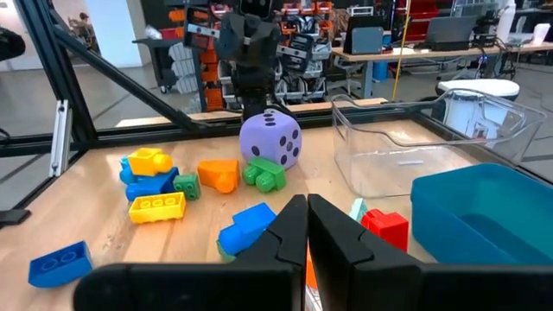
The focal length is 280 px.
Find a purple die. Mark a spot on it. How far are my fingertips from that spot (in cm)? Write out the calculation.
Where the fingertips would meet: at (305, 204), depth ~ 10.9 cm
Purple die: at (270, 130), depth ~ 43.2 cm
Ahead = object depth - fingertip depth = 43.2 - 10.9 = 32.3 cm
Right of the fingertips ~ -2.3 cm
Down from the fingertips ~ -5.9 cm
Total distance = sqrt(ahead**2 + right**2 + down**2) = sqrt(32.3**2 + (-2.3)**2 + (-5.9)**2) = 32.9 cm
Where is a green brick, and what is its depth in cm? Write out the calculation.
Pixel: (185, 181)
Edges: (185, 175), (188, 199)
Span in the image = sqrt((188 - 185)**2 + (199 - 175)**2) = 24 px
Actual span ~ 3.5 cm
Depth = focal length * actual span / span in the image = 280 * 3.5 / 24 = 40.8 cm
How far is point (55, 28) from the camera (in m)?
0.480
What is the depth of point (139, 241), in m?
0.334
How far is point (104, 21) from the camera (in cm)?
435.5
